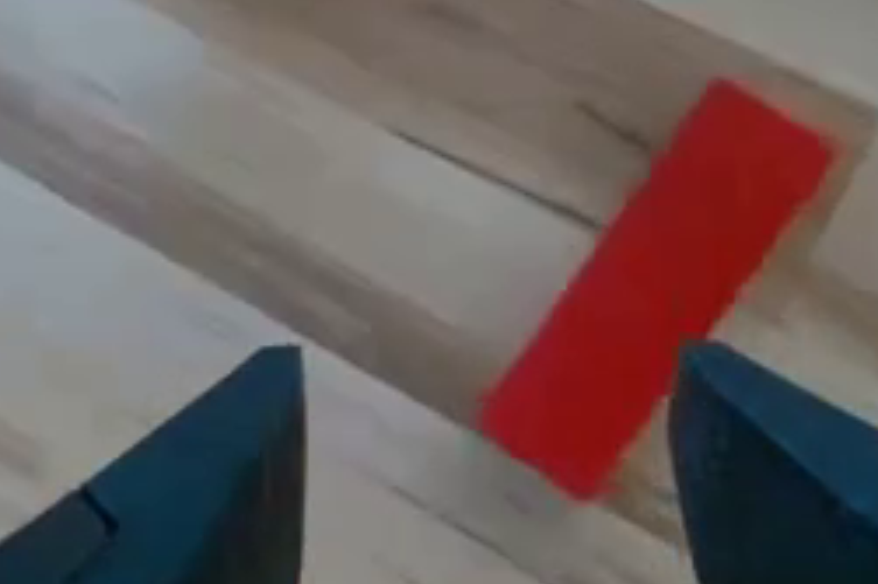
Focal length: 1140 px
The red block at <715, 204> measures 2.4 cm across.
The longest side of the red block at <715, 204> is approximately 7.5 cm.
